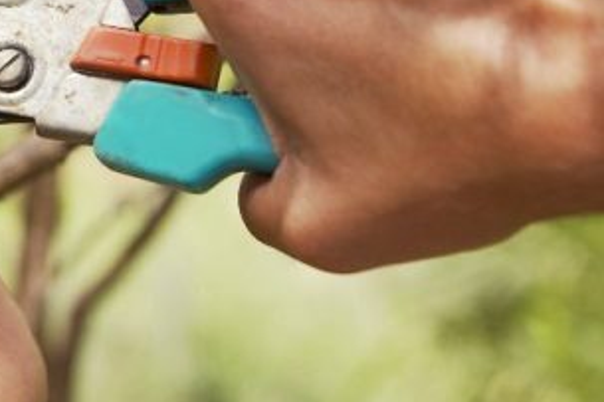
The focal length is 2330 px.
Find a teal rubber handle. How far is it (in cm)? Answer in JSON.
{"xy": [183, 135], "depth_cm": 62.3}
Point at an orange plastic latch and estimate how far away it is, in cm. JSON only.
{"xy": [147, 58], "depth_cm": 64.3}
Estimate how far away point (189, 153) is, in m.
0.62
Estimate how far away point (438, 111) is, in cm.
54.8
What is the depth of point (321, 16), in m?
0.57
